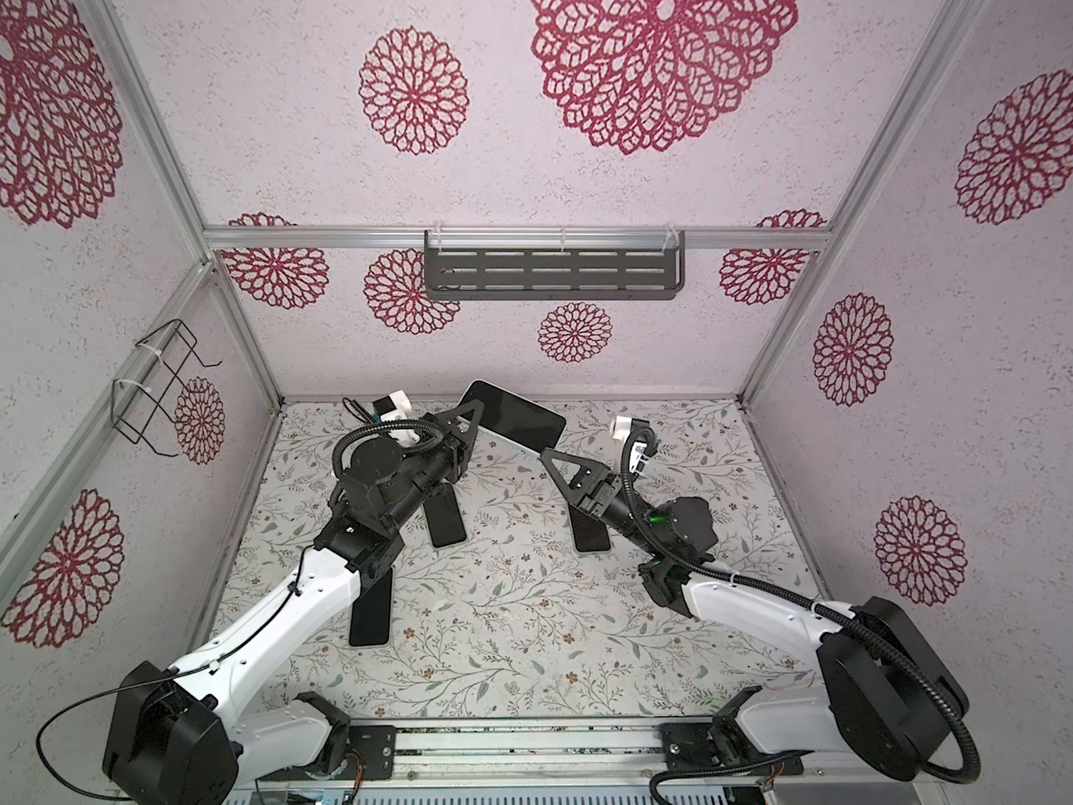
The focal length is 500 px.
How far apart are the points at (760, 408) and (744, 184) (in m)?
0.565
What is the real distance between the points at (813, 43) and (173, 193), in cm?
103.7
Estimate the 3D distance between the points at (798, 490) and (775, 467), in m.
0.078
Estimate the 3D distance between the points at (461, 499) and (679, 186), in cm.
72.1
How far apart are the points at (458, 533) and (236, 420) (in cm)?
56.4
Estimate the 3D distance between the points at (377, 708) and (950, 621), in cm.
88.3
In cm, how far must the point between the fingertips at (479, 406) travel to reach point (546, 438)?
10.5
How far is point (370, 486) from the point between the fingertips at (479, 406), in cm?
23.1
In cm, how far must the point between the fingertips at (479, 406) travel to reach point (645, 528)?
27.6
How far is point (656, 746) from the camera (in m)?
0.778
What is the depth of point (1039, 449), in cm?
62.0
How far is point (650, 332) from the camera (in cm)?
114.5
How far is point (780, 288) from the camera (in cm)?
105.4
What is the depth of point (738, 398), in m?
1.269
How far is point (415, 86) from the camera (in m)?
0.769
